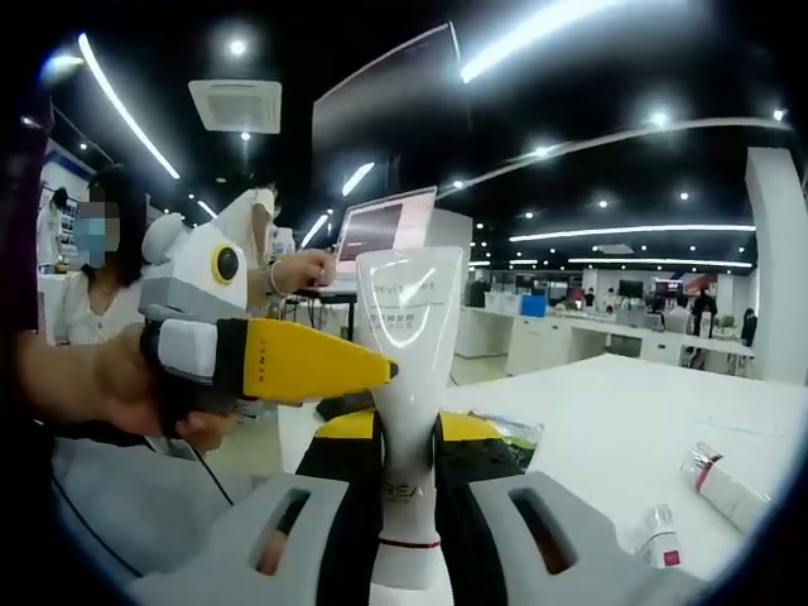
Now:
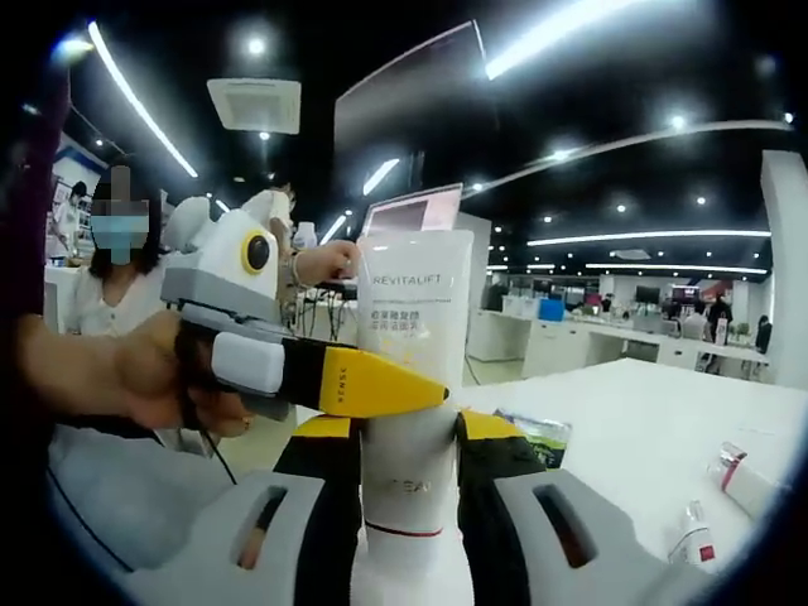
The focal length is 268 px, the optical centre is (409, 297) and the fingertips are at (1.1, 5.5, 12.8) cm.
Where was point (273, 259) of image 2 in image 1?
[242, 270]
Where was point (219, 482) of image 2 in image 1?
[209, 488]
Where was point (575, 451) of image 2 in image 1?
[545, 452]
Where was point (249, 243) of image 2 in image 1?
[218, 255]
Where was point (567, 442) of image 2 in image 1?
[538, 443]
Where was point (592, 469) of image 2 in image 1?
[562, 469]
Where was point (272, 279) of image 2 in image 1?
[241, 290]
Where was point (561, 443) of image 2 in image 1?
[532, 444]
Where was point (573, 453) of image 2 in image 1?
[544, 454]
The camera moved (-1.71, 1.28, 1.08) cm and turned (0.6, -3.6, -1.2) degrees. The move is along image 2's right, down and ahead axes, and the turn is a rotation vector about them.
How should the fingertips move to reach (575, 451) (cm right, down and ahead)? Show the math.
In image 1: (545, 452)
Lens distortion: too large to triangulate
Depth ~ 23.2 cm
Right of the camera ~ 19.6 cm
Down from the camera ~ 18.3 cm
From the fingertips = (right, down, depth) - fingertips = (19.6, 18.3, 23.2) - (1.1, 5.5, 12.8) = (18.5, 12.8, 10.4) cm
Between the fingers? no
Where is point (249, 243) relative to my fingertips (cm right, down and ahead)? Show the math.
In image 1: (218, 255)
Lens distortion: too large to triangulate
Depth ~ 14.2 cm
Right of the camera ~ -9.9 cm
Down from the camera ~ -3.4 cm
From the fingertips = (right, down, depth) - fingertips = (-9.9, -3.4, 14.2) - (1.1, 5.5, 12.8) = (-11.0, -8.9, 1.4) cm
Between the fingers? no
